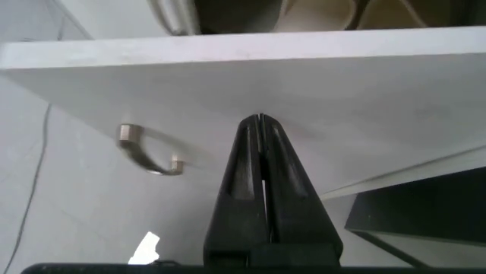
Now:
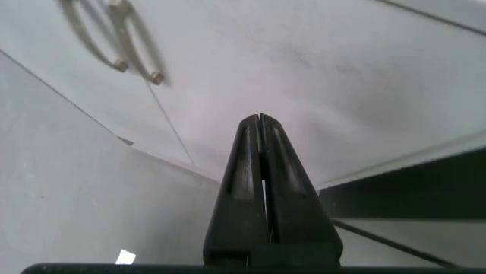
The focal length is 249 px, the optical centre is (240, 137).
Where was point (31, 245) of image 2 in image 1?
[74, 208]
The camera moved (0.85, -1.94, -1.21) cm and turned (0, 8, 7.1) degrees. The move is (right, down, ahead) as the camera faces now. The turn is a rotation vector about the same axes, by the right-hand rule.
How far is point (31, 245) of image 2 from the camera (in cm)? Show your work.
Match in image 1: (74, 208)
Lens distortion: small
With the camera's turn undone = (74, 208) rotated by (0, -8, -7.1) degrees = (30, 240)
Shift in y = 240 - 245 = -5 px, too small to triangulate
Depth ≈ 85.3 cm
